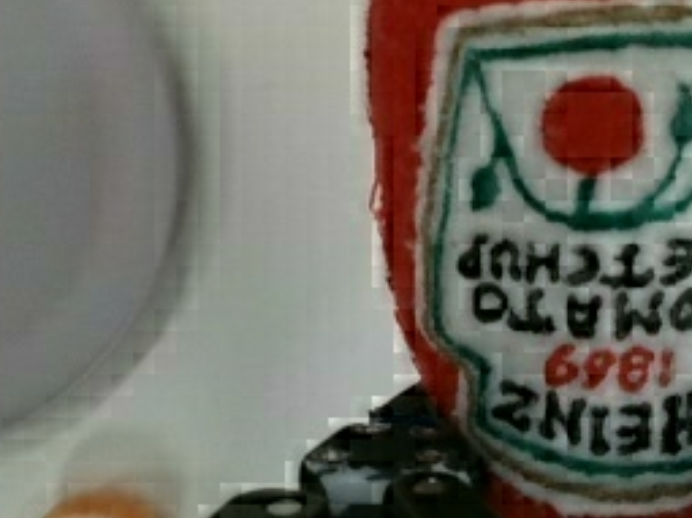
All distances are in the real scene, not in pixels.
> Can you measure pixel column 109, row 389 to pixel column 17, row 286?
approx. 0.056m
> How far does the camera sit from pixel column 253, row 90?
approx. 0.358m
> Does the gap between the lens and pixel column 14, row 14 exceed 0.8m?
no
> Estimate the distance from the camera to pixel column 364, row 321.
approx. 0.343m
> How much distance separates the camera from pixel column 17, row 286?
approx. 0.356m
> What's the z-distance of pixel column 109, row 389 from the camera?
approx. 0.353m
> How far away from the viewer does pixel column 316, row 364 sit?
approx. 0.344m
